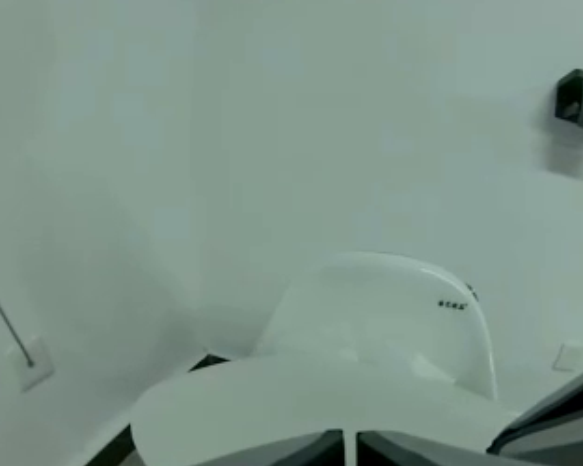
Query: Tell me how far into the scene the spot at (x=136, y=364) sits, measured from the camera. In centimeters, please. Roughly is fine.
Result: It's about 76 cm away.
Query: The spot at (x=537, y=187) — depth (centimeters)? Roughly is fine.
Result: 55 cm from the camera.
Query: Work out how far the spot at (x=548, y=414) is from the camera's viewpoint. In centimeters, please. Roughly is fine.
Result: Looks like 8 cm.
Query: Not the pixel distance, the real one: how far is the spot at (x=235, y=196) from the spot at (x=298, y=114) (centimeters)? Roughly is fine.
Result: Around 31 cm.
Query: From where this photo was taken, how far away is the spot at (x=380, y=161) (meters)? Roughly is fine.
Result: 0.72 m from the camera.
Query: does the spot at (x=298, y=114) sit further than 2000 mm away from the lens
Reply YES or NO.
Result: NO
